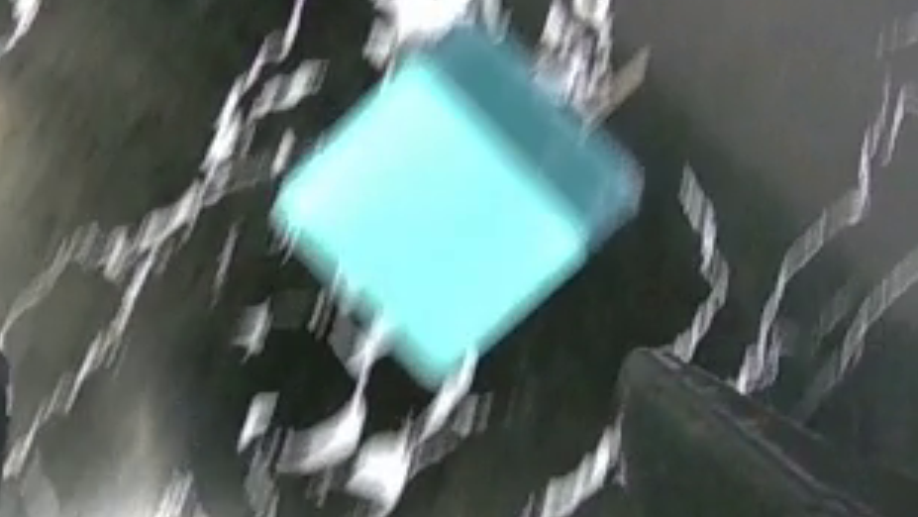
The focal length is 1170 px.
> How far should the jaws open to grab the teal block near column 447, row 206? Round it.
Roughly 0.05 m.
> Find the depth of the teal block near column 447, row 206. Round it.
Around 0.18 m.
